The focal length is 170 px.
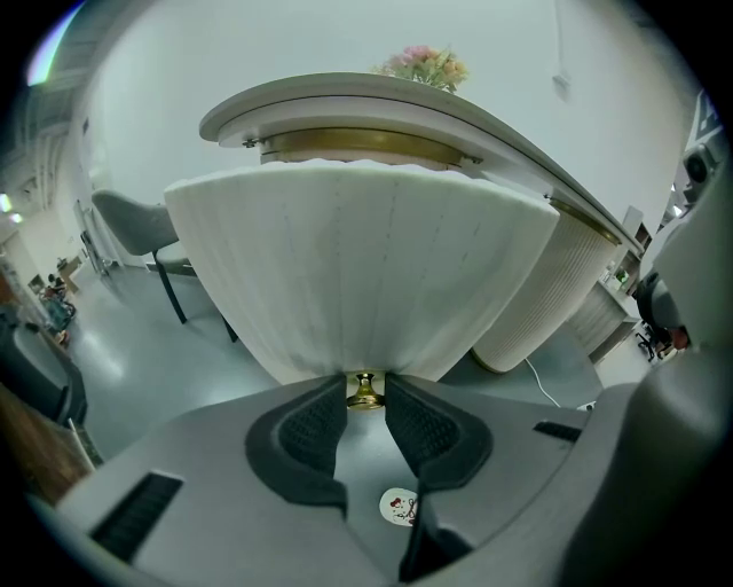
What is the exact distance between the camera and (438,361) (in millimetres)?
104

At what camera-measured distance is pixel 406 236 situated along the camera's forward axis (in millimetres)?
62

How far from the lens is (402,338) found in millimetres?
92

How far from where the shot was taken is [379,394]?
10.1cm

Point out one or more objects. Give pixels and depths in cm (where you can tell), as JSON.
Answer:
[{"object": "chair", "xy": [139, 224]}, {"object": "ribbed pedestal", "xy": [550, 299]}, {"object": "small brass knob", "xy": [364, 396], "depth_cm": 9.9}]

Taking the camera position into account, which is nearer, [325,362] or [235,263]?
[235,263]

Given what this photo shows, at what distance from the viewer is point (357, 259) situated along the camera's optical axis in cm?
6.8

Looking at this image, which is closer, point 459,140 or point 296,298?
point 296,298

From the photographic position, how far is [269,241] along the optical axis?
0.065 metres

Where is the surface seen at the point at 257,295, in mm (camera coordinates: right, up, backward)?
(-57, -2, -83)

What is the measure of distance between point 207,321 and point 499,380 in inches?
62.35

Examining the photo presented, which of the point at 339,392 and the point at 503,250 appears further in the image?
the point at 339,392

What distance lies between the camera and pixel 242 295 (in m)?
0.085

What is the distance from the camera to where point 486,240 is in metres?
0.063

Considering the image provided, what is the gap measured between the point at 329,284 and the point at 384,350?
4.9 centimetres

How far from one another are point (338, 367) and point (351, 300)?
1.93 inches

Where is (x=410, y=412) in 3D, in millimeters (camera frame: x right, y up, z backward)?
(23, -62, -76)

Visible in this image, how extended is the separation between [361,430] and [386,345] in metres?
0.608
